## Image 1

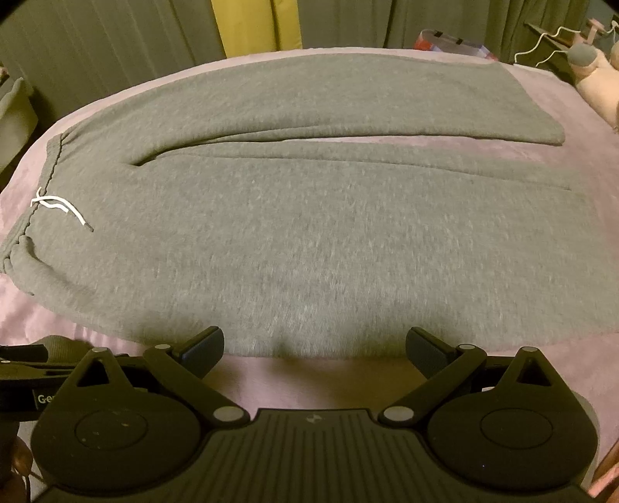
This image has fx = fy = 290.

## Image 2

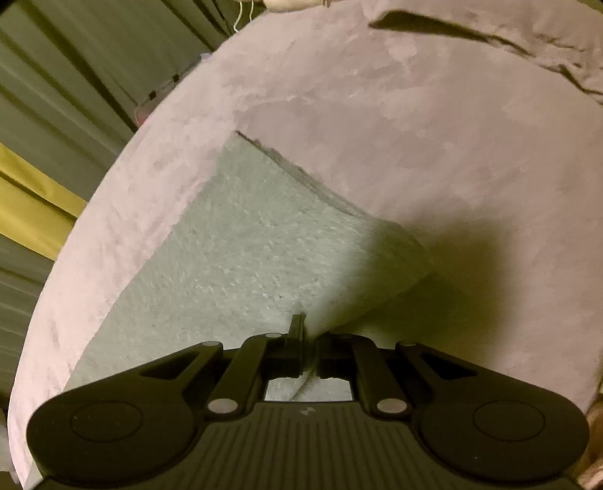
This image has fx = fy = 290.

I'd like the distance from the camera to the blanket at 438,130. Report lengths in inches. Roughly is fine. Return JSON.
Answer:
{"answer_in": 9}
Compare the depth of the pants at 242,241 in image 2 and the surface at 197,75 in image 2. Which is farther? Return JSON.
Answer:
{"answer": "surface at 197,75 in image 2"}
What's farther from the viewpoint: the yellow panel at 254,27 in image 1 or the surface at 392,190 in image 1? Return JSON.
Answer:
{"answer": "yellow panel at 254,27 in image 1"}
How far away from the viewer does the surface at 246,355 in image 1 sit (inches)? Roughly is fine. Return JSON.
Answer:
{"answer_in": 10}
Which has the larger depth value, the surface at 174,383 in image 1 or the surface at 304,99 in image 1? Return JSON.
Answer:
{"answer": "surface at 304,99 in image 1"}
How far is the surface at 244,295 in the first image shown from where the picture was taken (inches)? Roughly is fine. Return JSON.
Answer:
{"answer_in": 11}
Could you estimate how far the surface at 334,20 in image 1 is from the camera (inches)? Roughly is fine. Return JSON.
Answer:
{"answer_in": 37}
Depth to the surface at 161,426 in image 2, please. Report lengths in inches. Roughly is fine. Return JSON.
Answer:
{"answer_in": 2}
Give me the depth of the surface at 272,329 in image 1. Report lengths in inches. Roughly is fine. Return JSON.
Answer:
{"answer_in": 10}
